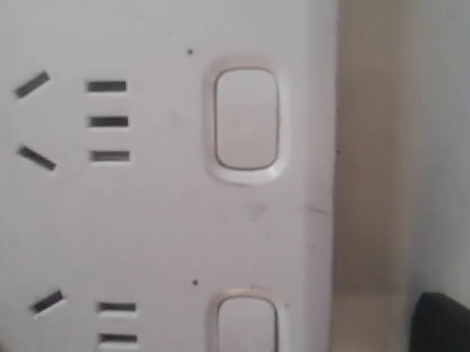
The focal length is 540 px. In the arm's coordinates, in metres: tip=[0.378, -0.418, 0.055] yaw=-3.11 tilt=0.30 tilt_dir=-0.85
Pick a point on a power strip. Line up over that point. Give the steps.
Power strip: at (146, 224)
Going straight down, the gripper lands at: (206, 331)
Error right in the picture ≈ -0.007 m
Error up in the picture ≈ 0.028 m
Picture right, in the arm's axes = (cos(yaw), sin(yaw)) = (cos(-3.11), sin(-3.11)) = (-1.000, -0.032)
Picture up, in the arm's axes = (-sin(yaw), cos(yaw)) = (0.032, -1.000)
Move = error right * picture right + error up * picture up = -0.007 * (-1.000, -0.032) + 0.028 * (0.032, -1.000) = (0.008, -0.028) m
Goal = tip + move = (0.378, -0.418) + (0.008, -0.028) = (0.386, -0.446) m
Distance to move = sqrt(0.008^2 + (-0.028)^2) = 0.029 m
Lined up before moving (within 0.02 m)? 0.029 >= 0.02, so no
